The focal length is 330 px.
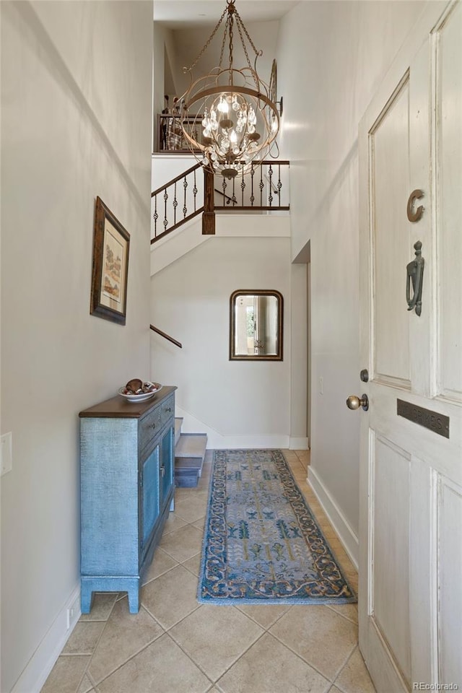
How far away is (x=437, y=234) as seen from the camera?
0.93m

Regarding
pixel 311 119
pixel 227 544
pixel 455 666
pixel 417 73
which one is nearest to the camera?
pixel 455 666

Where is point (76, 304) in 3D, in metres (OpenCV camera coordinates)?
(-0.77, -0.21, 1.66)

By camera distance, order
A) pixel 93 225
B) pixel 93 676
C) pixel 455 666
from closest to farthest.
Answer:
pixel 455 666 → pixel 93 676 → pixel 93 225

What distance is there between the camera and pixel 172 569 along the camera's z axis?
2039 mm

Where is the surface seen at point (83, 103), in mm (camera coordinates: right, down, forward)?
(-749, -1233, 1699)

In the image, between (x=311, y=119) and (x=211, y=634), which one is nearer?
(x=211, y=634)

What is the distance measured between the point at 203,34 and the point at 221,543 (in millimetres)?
7784

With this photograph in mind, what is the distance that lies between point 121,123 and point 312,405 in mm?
2838

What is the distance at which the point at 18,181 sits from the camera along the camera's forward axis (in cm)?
118

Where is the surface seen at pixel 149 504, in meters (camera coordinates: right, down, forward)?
(-0.47, 0.92, 1.95)

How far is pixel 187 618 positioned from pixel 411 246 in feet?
6.36

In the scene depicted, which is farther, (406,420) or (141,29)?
(141,29)

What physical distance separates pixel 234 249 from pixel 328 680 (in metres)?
4.16

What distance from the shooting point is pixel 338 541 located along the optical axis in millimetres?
2330

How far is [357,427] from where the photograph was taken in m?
2.13

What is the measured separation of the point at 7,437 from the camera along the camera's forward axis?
3.70 ft

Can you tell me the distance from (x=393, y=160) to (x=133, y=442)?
5.44ft

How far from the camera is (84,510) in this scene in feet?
5.49

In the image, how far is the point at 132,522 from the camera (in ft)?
5.52

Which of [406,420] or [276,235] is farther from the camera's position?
[276,235]

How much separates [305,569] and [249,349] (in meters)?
2.88

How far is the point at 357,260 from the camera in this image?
2.09 metres
